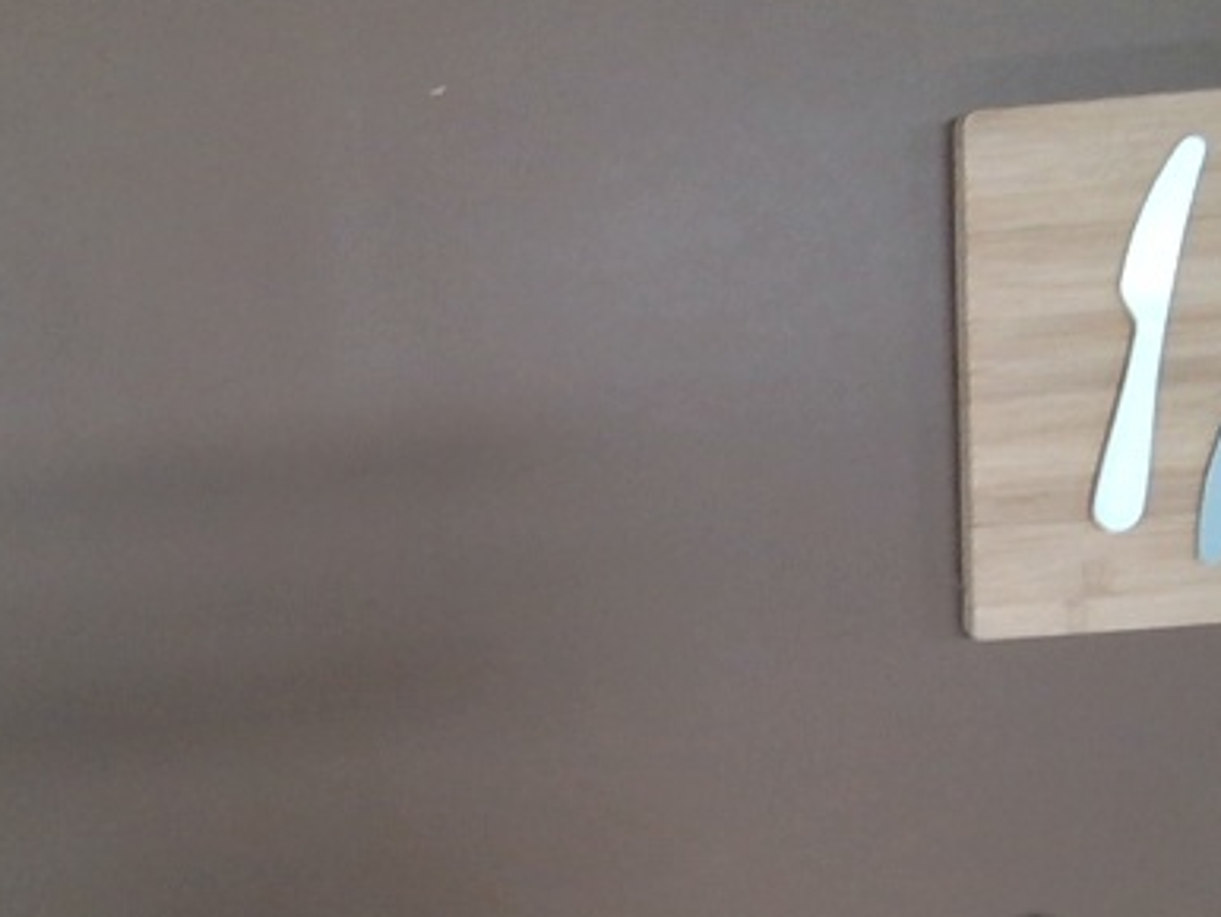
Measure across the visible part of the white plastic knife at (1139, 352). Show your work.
True span ~ 16.9 cm
Endpoints: (1109, 530), (1174, 146)
Apparent span = sqrt((1174 - 1109)**2 + (530 - 146)**2) = 389 px
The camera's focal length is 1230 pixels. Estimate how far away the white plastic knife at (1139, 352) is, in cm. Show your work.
Depth = focal length * true span / apparent span = 1230 * 16.9 / 389 = 53.4 cm
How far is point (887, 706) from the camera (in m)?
0.594
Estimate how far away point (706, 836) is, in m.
0.610
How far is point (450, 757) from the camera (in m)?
0.605
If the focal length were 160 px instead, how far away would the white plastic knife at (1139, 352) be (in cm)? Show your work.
Depth = focal length * true span / apparent span = 160 * 16.9 / 389 = 7.0 cm
